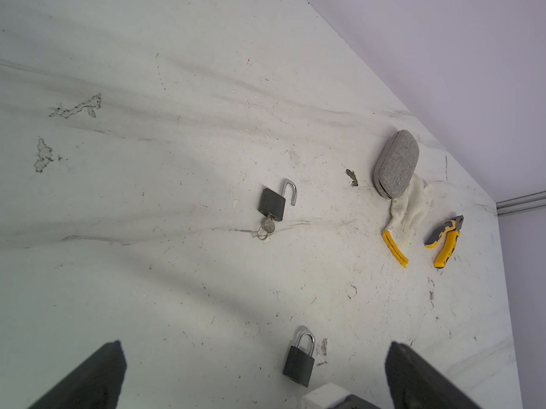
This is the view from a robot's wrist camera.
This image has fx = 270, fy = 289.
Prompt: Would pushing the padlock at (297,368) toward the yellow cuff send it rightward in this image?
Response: Yes.

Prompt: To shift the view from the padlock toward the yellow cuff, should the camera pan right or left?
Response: Right.

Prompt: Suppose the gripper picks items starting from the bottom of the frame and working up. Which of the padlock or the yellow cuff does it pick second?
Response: The yellow cuff.

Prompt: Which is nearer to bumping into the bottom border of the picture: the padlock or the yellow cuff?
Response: The padlock.

